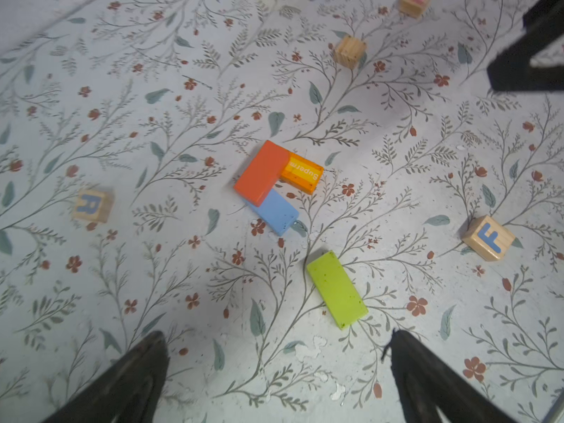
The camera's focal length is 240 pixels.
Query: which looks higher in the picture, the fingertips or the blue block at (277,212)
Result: The blue block at (277,212).
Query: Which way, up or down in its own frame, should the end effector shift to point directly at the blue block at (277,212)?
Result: down
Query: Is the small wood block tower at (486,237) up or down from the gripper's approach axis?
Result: down
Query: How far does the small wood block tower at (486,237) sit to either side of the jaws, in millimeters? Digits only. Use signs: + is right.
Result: 196
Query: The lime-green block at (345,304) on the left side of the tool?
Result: No.
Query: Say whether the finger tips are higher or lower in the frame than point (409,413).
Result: Higher.
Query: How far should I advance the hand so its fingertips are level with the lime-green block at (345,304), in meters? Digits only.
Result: 0.093
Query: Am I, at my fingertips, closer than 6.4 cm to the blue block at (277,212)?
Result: No.
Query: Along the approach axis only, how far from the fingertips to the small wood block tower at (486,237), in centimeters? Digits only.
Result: 12.5
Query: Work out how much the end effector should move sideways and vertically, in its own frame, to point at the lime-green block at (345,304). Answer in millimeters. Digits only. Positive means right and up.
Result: (59, -80)
